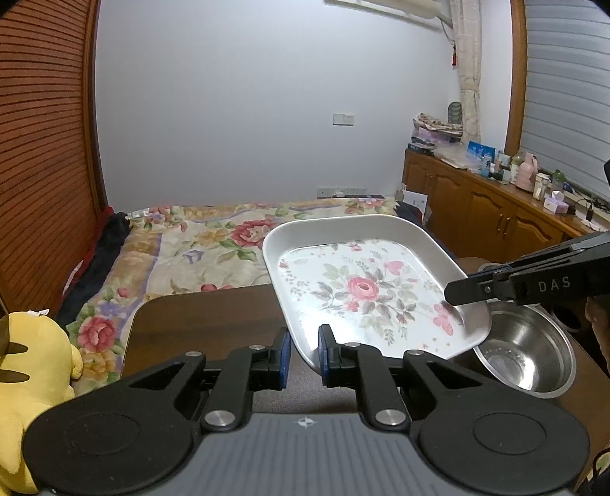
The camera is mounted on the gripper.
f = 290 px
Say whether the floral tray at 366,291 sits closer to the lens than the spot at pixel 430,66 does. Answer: Yes.
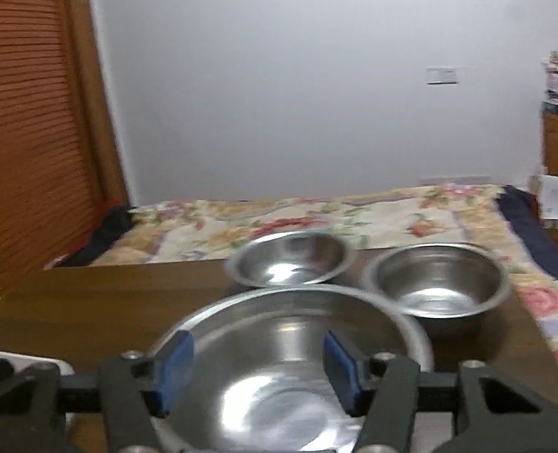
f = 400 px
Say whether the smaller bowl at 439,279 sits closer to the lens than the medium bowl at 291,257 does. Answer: Yes.
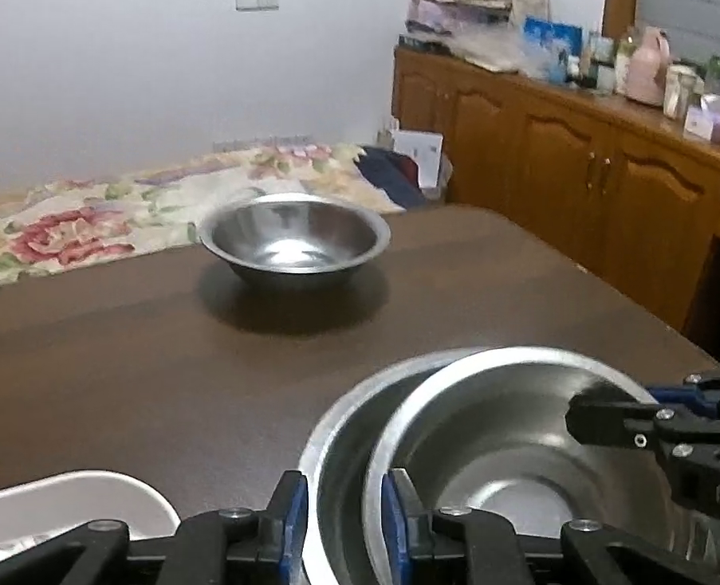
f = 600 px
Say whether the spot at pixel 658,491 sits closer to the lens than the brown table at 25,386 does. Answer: Yes.
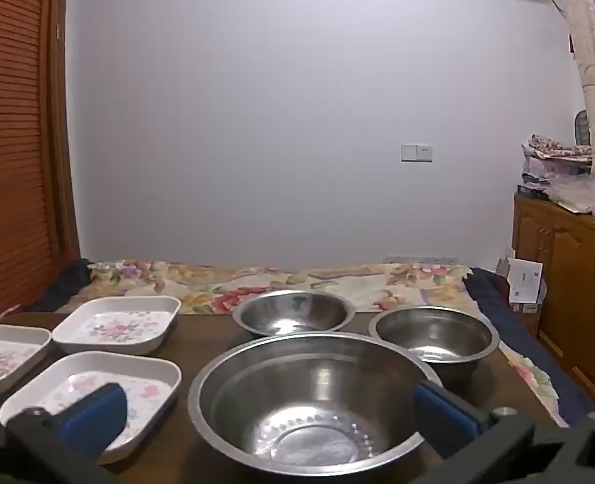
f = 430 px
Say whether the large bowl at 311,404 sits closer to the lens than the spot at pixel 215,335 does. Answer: Yes.
